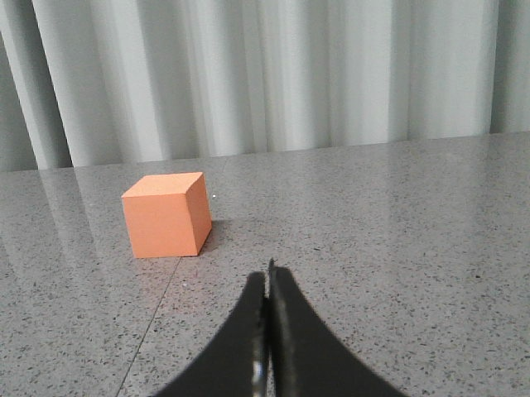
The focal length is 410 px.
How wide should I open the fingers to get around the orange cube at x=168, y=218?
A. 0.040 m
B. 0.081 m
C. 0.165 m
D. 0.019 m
B
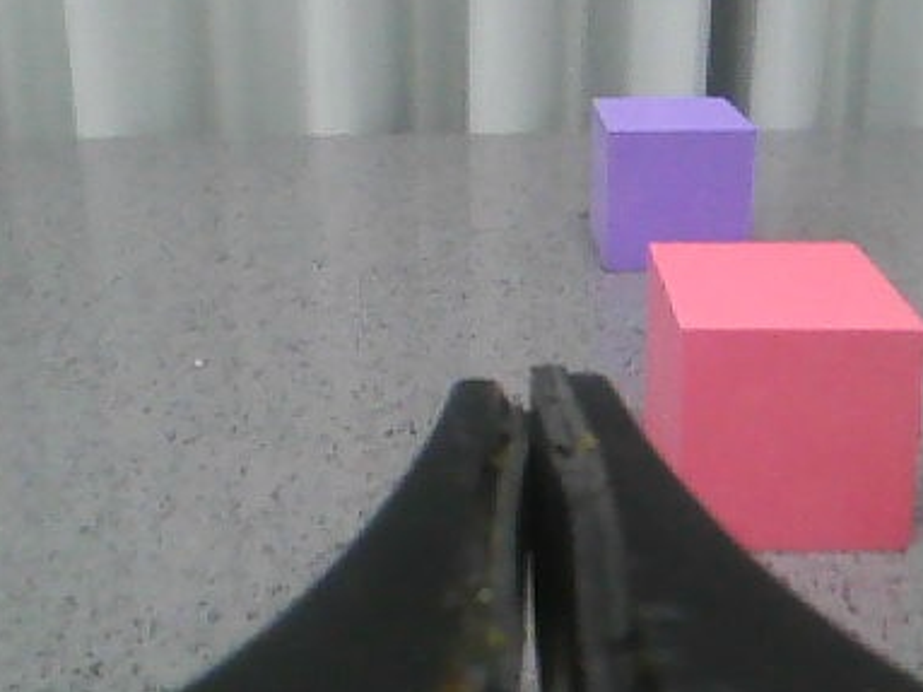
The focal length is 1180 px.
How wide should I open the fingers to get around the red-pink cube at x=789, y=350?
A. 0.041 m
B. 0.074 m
B
